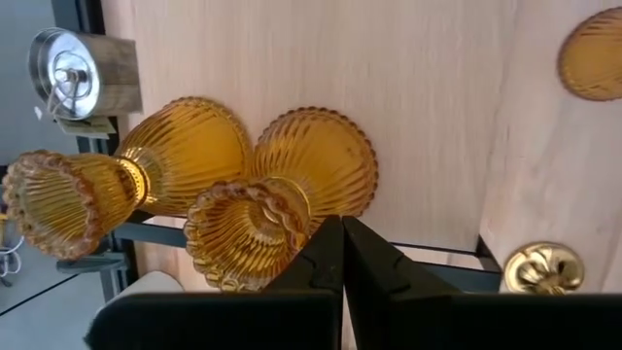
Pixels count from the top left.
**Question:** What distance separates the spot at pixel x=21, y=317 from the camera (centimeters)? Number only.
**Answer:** 187.6

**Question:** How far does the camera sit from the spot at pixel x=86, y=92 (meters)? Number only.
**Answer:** 0.274

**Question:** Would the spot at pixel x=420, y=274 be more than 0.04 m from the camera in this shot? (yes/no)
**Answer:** Yes.

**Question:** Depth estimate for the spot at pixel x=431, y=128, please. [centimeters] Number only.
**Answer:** 15.4

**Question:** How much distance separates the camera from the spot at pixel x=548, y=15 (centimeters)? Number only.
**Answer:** 24.9

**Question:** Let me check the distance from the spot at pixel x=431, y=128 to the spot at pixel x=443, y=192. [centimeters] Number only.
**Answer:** 3.4

